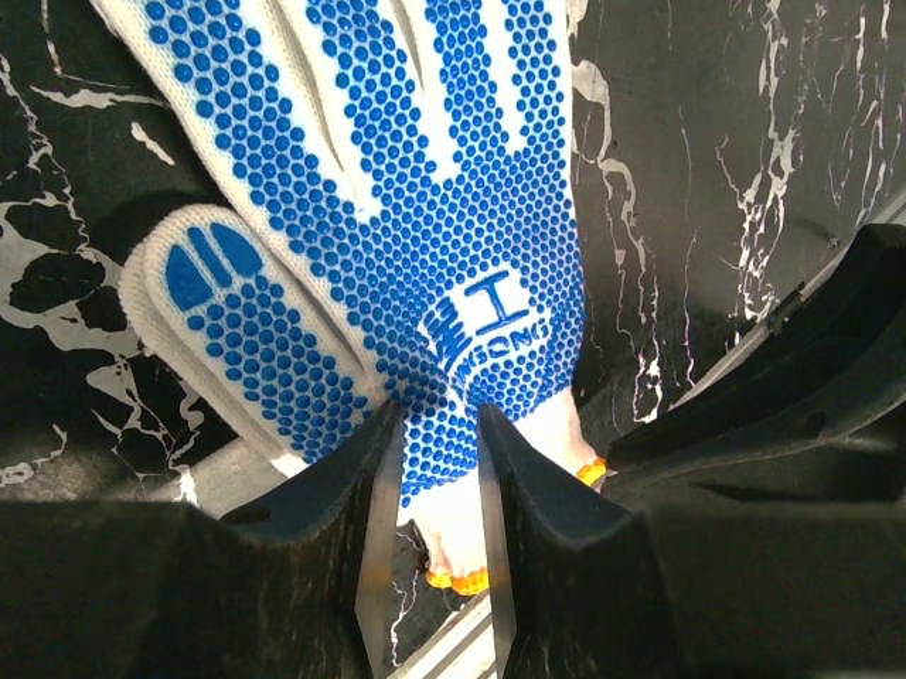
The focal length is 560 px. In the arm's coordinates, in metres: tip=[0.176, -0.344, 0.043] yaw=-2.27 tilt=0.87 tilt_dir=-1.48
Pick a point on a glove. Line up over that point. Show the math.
Glove: pixel (382, 140)
Going straight down, the gripper lands at: (421, 404)
Gap right in the picture ~ -0.003 m
Gap up in the picture ~ 0.069 m
Picture right, in the arm's axes = (cos(yaw), sin(yaw)) = (cos(-2.27), sin(-2.27)) = (-0.644, -0.765)
Picture up, in the arm's axes = (-sin(yaw), cos(yaw)) = (0.765, -0.644)
Move = gap right * picture right + gap up * picture up = -0.003 * (-0.644, -0.765) + 0.069 * (0.765, -0.644) = (0.055, -0.042) m
New position = tip + move = (0.176, -0.344) + (0.055, -0.042) = (0.231, -0.386) m
Distance to move = sqrt(0.055**2 + (-0.042)**2) = 0.069 m
Already lined up (within 0.02 m)? 0.069 >= 0.02, so no
